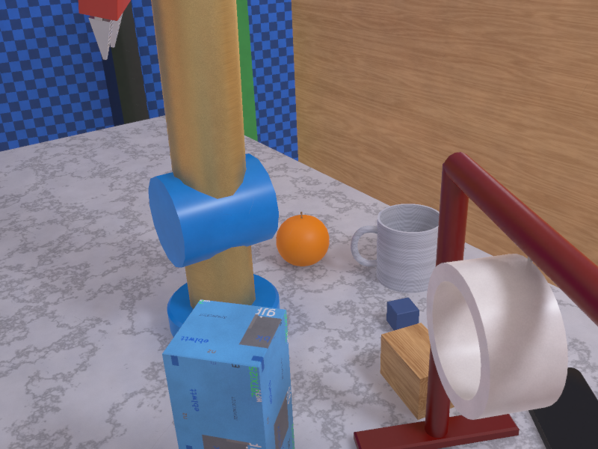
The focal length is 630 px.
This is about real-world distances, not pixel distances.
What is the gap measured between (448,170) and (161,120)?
123.7 cm

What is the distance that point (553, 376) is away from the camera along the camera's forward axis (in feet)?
1.192

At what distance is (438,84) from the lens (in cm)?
139.0

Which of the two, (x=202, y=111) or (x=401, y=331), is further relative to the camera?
(x=401, y=331)

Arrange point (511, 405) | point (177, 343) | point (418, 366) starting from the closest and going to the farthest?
point (511, 405)
point (177, 343)
point (418, 366)

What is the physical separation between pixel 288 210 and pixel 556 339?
76.4 cm

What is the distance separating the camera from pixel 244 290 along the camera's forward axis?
2.494ft

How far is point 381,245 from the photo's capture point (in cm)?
85.0

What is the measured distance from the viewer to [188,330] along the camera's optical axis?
473 millimetres

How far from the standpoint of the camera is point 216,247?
70.3cm

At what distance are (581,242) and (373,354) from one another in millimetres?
661

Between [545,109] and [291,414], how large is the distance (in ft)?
2.906

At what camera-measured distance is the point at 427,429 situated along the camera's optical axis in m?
0.610

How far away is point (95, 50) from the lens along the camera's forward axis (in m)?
2.561

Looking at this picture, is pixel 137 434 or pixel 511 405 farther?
pixel 137 434

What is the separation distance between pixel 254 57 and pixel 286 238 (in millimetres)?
2107

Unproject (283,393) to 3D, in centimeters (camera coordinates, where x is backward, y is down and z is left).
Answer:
(-50.6, 13.7, 1.2)

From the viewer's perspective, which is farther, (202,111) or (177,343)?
(202,111)

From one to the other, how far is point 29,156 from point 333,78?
0.797 metres

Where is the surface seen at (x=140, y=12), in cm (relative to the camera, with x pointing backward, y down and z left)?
(-257.0, -87.2, 65.3)

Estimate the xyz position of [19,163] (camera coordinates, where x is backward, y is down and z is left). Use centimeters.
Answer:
(-136.7, -13.3, 61.1)

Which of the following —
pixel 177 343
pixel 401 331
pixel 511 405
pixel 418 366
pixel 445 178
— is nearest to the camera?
pixel 511 405

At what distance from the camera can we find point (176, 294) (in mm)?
810
